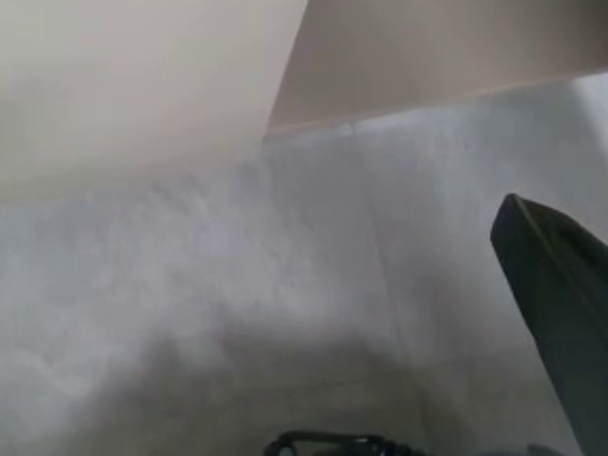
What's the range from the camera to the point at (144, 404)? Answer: 27.3 inches
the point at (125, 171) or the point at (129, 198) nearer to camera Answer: the point at (125, 171)
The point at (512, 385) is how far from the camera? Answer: 30.2 inches
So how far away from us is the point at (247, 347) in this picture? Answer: 28.5 inches
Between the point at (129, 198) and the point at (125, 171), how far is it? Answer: 5.8 inches
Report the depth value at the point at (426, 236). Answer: 30.7 inches
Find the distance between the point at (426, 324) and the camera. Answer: 30.0 inches
